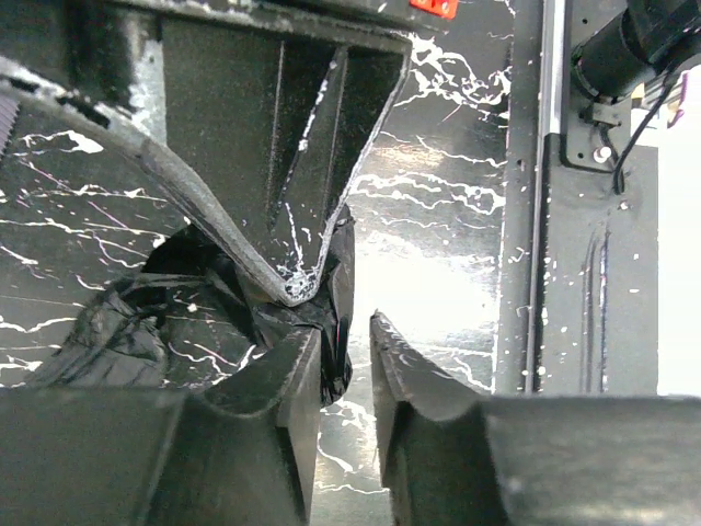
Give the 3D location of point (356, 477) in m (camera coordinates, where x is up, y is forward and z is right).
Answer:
(-0.168, 0.340, 0.004)

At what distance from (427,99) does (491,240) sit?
142mm

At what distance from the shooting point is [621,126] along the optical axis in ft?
1.348

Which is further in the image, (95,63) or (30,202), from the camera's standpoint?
(30,202)

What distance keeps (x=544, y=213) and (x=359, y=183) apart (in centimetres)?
18.0

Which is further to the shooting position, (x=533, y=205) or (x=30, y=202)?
(x=533, y=205)

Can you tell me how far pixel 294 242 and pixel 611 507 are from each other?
9.6cm

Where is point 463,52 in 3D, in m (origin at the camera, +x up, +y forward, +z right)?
(0.205, 0.404, 0.106)

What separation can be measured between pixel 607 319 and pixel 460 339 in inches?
5.67

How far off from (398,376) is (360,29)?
0.233 feet

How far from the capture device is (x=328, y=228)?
0.420 ft

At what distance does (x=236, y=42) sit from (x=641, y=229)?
0.446 metres

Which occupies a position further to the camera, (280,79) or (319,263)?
(319,263)

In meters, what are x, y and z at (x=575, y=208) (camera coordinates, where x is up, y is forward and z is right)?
(0.055, 0.401, 0.211)

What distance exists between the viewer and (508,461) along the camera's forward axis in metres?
0.034

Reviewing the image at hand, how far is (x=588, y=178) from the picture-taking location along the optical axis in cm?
40.6

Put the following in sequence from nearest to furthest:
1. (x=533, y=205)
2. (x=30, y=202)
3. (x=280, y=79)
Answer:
(x=280, y=79), (x=30, y=202), (x=533, y=205)

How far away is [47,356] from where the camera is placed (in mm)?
313

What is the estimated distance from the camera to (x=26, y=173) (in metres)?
0.326

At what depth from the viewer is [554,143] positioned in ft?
1.340

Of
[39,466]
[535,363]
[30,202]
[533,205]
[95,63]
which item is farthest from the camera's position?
[533,205]

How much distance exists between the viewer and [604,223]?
402 mm

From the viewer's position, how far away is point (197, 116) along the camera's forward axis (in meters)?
0.076
